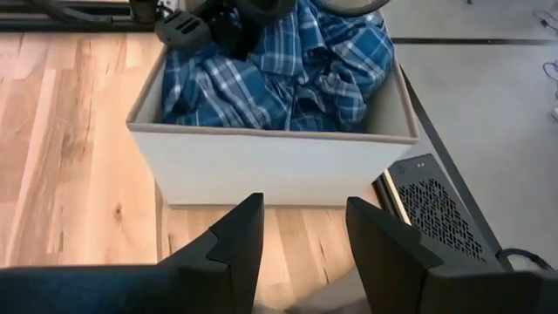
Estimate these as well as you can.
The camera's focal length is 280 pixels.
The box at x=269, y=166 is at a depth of 33.5 cm.
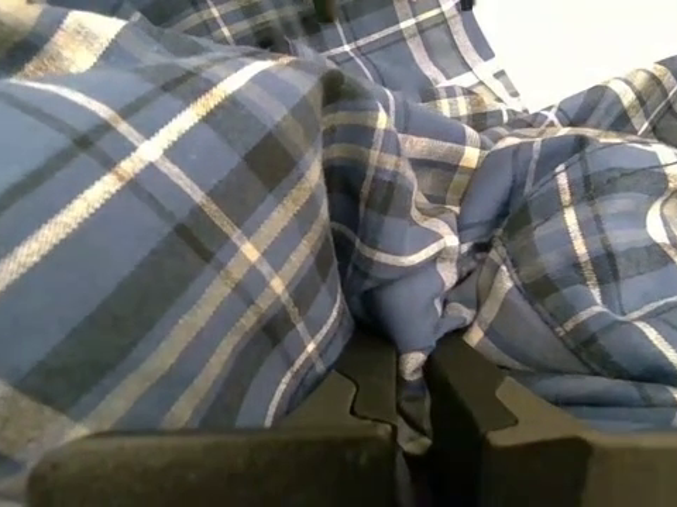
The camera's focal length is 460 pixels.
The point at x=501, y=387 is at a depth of 6.8 cm.
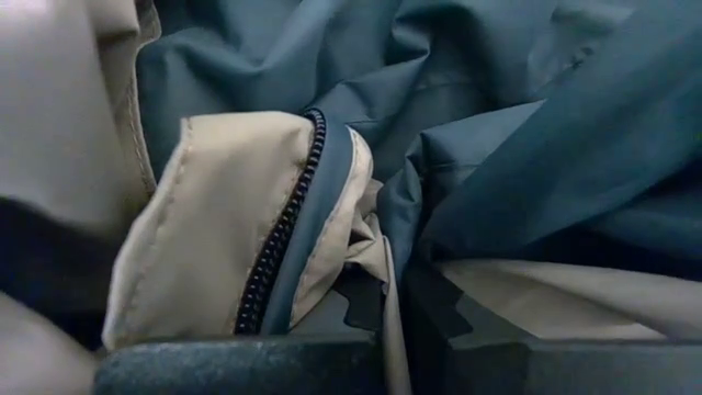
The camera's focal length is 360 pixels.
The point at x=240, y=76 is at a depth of 10.6 cm.
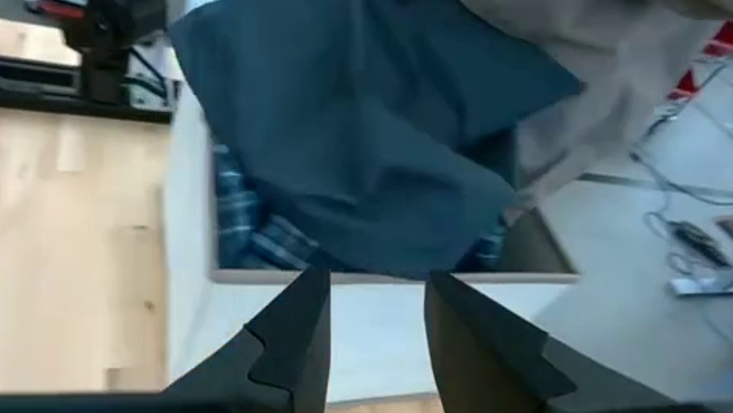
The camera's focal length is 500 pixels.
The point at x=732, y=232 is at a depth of 303.2 cm.
